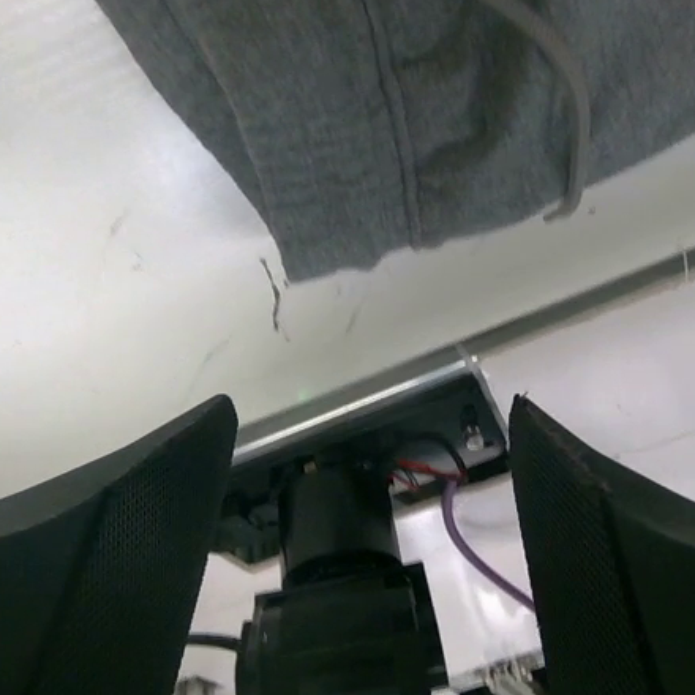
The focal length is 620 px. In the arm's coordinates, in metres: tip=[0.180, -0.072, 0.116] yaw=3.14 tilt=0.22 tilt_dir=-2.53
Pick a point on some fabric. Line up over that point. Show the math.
Fabric: pixel (381, 114)
Going straight down, the gripper lands at: (334, 220)
Offset right in the image ≈ 0.017 m
Offset up in the image ≈ 0.034 m
Image right, in the arm's axes = (cos(yaw), sin(yaw)) = (cos(3.14), sin(3.14)) = (-1.000, 0.002)
Image up, in the arm's axes = (-sin(yaw), cos(yaw)) = (-0.002, -1.000)
Move = offset right × image right + offset up × image up = 0.017 × (-1.000, 0.002) + 0.034 × (-0.002, -1.000) = (-0.017, -0.034) m
Goal = tip + move = (0.180, -0.072) + (-0.017, -0.034) = (0.163, -0.106) m
Length of the move = √((-0.017)² + (-0.034)²) = 0.038 m
Already lined up (within 0.02 m)? 0.038 ≥ 0.02, so no
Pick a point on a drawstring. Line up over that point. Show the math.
Drawstring: pixel (571, 79)
Going straight down, the gripper lands at: (334, 220)
Offset right in the image ≈ 0.077 m
Offset up in the image ≈ 0.040 m
Image right, in the arm's axes = (cos(yaw), sin(yaw)) = (cos(3.14), sin(3.14)) = (-1.000, 0.002)
Image up, in the arm's axes = (-sin(yaw), cos(yaw)) = (-0.002, -1.000)
Move = offset right × image right + offset up × image up = 0.077 × (-1.000, 0.002) + 0.040 × (-0.002, -1.000) = (-0.077, -0.040) m
Goal = tip + move = (0.180, -0.072) + (-0.077, -0.040) = (0.103, -0.112) m
Length of the move = √((-0.077)² + (-0.040)²) = 0.087 m
Already lined up (within 0.02 m)? 0.087 ≥ 0.02, so no
